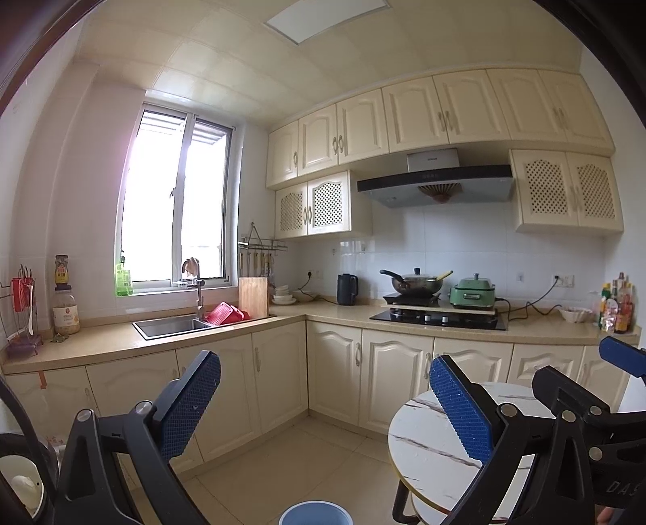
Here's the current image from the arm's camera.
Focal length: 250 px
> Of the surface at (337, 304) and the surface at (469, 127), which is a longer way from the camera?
the surface at (337, 304)
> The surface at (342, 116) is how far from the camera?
around 1.64m
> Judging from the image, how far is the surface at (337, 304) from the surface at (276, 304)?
around 0.48m
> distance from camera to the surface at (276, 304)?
around 1.93m
